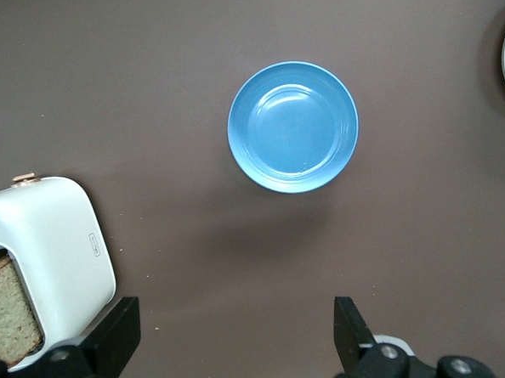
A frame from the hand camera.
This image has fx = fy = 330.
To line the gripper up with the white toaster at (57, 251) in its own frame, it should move 0.25 m left and 0.06 m down.
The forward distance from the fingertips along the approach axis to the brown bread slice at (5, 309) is 0.20 m.
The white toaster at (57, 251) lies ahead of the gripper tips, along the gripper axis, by 0.26 m.
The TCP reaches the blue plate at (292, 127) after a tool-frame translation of 0.06 m right, 0.11 m up and 0.37 m forward.
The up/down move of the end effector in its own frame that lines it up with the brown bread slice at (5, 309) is 0.11 m down.
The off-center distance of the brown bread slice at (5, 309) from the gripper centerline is 0.28 m left.
